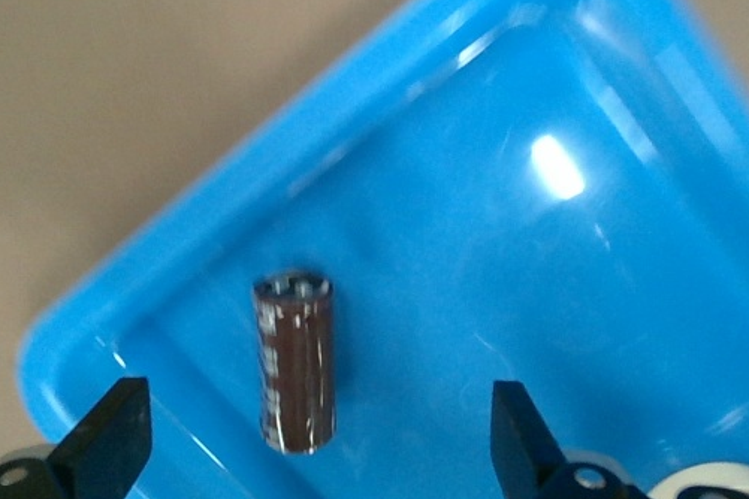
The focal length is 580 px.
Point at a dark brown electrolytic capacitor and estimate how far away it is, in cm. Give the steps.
Position in the image: (295, 299)
Opposite edges: (292, 272), (295, 451)
Size in pixels = sqrt((295 - 292)^2 + (451 - 272)^2) = 179 px
Physical size ≈ 6.7 cm
Depth = focal length * physical size / size in pixels = 580 * 6.7 / 179 = 21.7 cm
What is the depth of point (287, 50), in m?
0.207
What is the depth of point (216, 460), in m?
0.249
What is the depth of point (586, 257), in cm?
21.8
